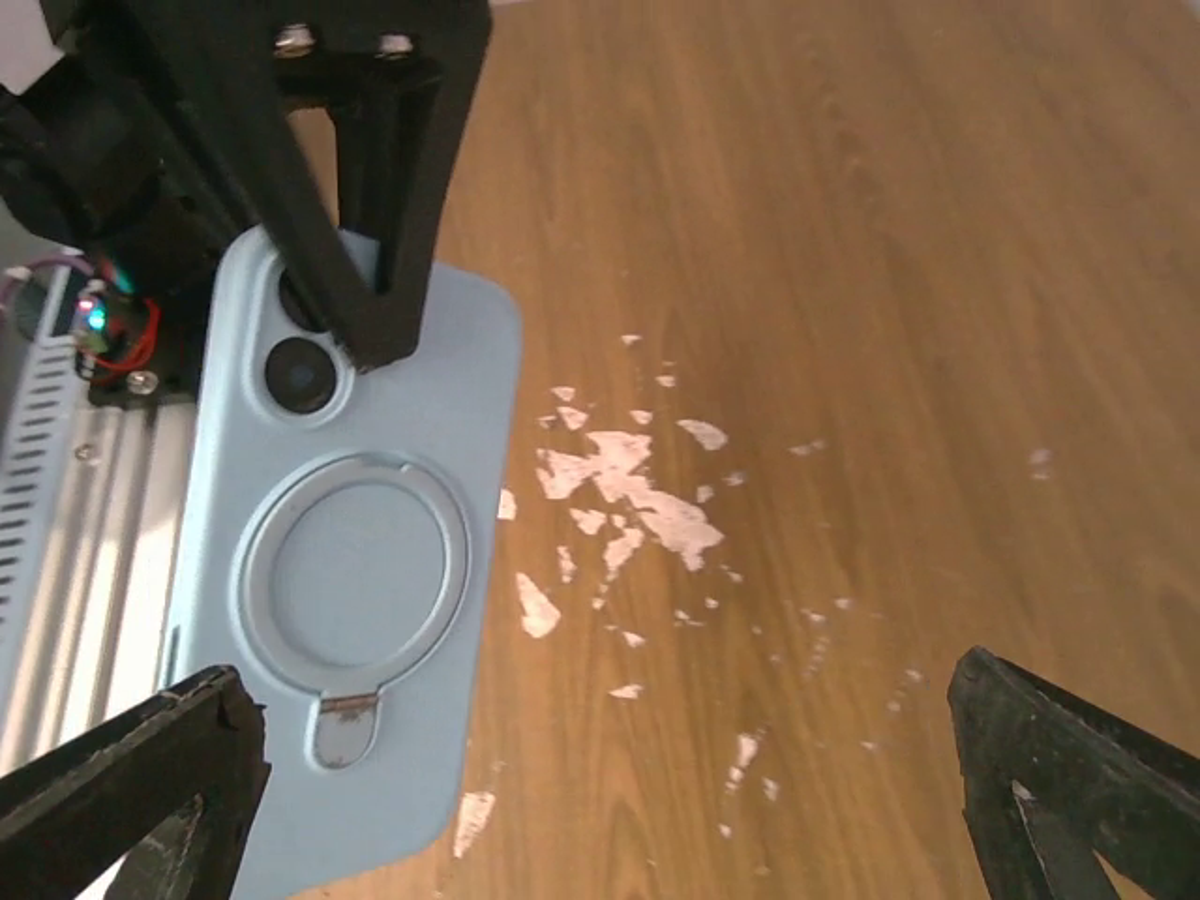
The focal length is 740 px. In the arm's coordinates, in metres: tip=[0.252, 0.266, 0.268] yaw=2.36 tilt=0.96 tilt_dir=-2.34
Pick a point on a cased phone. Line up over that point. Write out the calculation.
Cased phone: at (340, 529)
Where the gripper would land: (620, 807)
Error right in the picture ≈ -0.061 m
Error up in the picture ≈ 0.047 m
Picture right, in the arm's axes = (cos(yaw), sin(yaw)) = (cos(2.36), sin(2.36)) = (-0.710, 0.704)
Picture up, in the arm's axes = (-sin(yaw), cos(yaw)) = (-0.704, -0.710)
Move = error right * picture right + error up * picture up = -0.061 * (-0.710, 0.704) + 0.047 * (-0.704, -0.710) = (0.010, -0.076) m
Target = tip + move = (0.252, 0.266) + (0.010, -0.076) = (0.262, 0.190) m
Length of the move = sqrt(0.010^2 + (-0.076)^2) = 0.077 m
Lined up before moving (within 0.02 m)? 0.077 >= 0.02, so no
